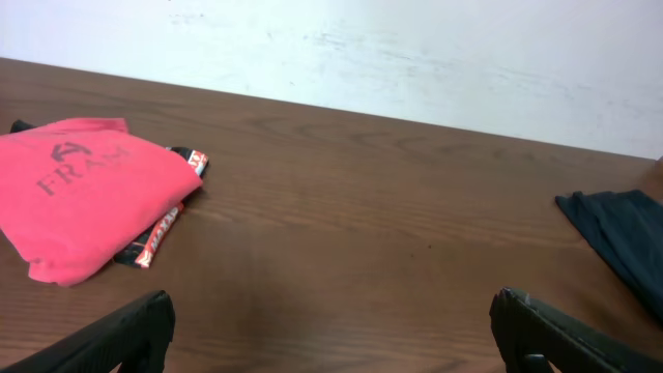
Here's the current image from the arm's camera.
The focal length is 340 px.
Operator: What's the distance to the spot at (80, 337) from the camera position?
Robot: 66 mm
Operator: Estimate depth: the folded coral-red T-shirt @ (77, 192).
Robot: 350 mm
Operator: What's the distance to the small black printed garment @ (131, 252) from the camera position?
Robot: 380 mm
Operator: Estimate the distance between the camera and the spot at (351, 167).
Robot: 605 mm
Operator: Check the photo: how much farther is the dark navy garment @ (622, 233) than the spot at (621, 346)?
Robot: 545 mm
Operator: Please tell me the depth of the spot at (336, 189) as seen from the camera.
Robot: 554 mm
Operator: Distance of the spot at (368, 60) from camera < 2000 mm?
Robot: yes
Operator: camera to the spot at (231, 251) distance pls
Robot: 426 mm
